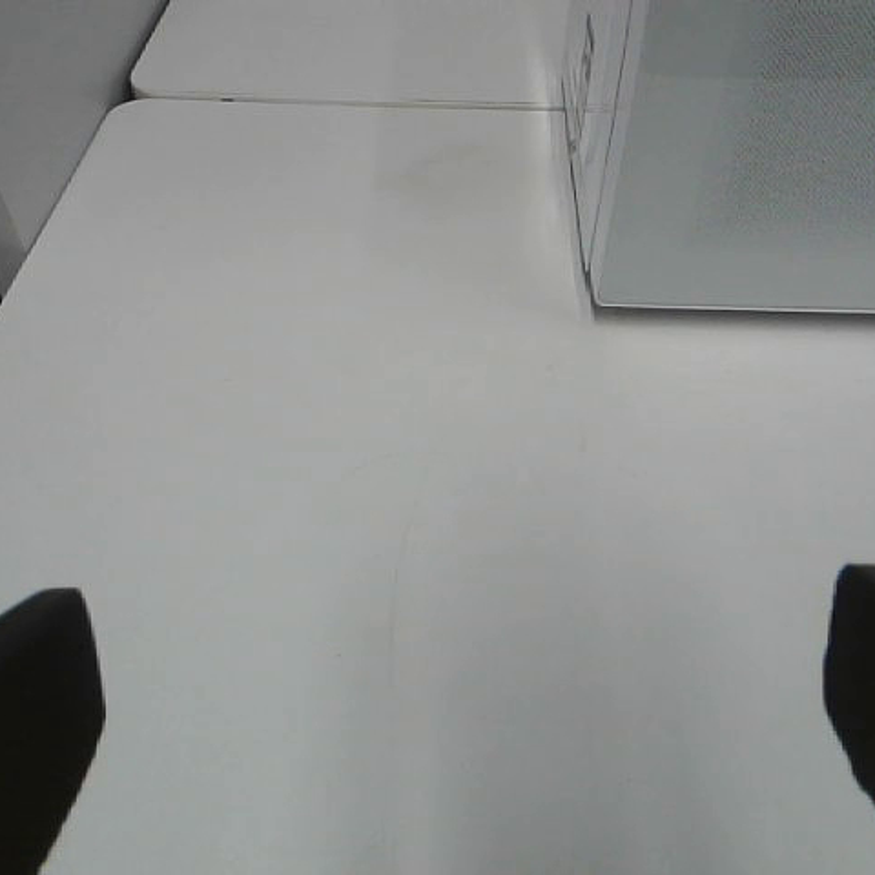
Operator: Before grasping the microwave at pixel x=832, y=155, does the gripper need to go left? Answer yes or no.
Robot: no
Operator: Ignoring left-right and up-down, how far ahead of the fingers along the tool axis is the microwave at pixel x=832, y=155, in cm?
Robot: 35.8 cm or so.
